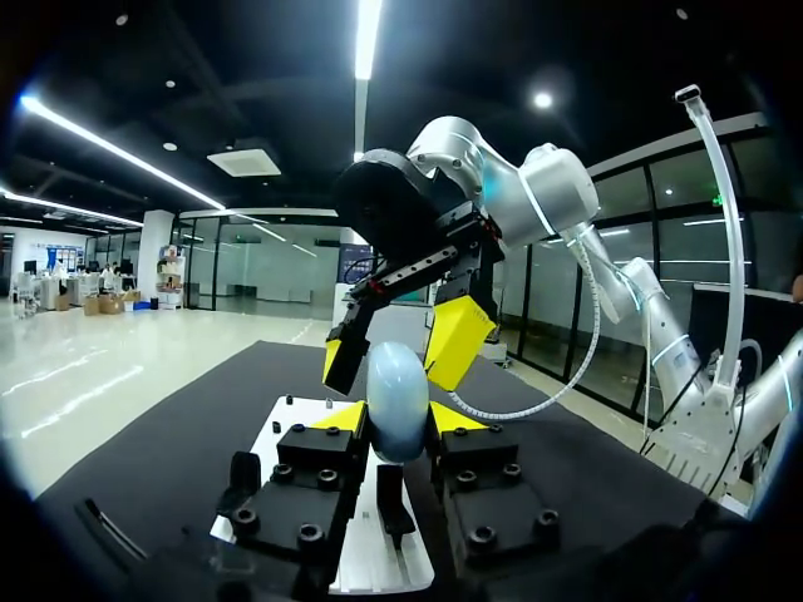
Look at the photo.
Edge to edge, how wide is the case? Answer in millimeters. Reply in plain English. For the case, the width is 26 mm.
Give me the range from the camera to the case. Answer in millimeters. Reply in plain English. The camera sees the case at a depth of 98 mm.
